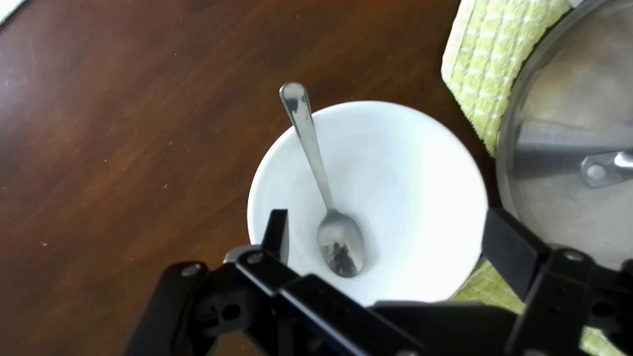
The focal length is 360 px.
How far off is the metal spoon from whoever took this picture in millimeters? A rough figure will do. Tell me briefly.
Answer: Somewhere near 227 mm.
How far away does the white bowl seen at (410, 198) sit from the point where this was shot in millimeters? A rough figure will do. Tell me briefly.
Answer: Roughly 216 mm from the viewpoint.
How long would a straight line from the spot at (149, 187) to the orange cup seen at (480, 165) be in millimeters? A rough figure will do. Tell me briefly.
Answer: I don't see any orange cup in this image.
